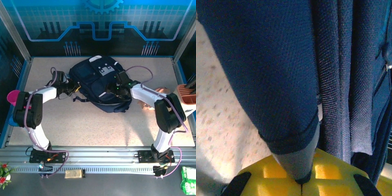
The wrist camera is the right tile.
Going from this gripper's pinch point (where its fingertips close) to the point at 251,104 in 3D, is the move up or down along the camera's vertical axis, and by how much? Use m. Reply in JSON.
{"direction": "up", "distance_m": 0.032}

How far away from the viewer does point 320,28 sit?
0.08 meters

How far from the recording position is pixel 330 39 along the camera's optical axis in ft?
0.26

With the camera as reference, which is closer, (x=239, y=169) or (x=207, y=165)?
(x=207, y=165)

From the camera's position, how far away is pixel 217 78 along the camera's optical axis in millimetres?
118

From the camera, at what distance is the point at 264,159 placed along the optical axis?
7.5 centimetres

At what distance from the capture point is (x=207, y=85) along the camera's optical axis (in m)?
0.11

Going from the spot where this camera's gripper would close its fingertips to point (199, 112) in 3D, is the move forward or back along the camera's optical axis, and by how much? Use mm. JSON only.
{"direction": "forward", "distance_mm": 20}

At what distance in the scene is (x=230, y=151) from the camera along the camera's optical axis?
5.38 inches

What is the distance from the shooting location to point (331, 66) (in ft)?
0.28

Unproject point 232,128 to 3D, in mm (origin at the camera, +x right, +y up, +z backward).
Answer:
(-51, -25, -134)

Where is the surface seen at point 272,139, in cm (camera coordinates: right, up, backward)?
(-0.8, -1.6, -6.1)

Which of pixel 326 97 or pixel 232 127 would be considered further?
pixel 232 127

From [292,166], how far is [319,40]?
0.06 meters

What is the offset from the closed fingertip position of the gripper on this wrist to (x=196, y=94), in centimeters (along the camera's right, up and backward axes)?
(-7.1, 3.7, -1.6)

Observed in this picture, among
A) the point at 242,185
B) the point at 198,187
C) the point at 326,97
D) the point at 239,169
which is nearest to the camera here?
the point at 242,185

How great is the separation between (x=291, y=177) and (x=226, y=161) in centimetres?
9.6

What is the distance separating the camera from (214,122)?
0.402 feet

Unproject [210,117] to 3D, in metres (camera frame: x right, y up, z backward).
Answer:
(-0.062, -0.014, -0.119)

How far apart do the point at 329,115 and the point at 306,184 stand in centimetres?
5.0

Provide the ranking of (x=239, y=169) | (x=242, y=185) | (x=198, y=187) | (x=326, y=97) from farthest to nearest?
(x=239, y=169)
(x=198, y=187)
(x=326, y=97)
(x=242, y=185)

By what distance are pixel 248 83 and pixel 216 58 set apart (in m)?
0.07

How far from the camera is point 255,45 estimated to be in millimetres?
50

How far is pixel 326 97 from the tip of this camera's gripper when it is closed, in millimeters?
37

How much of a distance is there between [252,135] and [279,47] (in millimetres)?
117

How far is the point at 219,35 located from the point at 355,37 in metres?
0.08

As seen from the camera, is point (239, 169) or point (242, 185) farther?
point (239, 169)
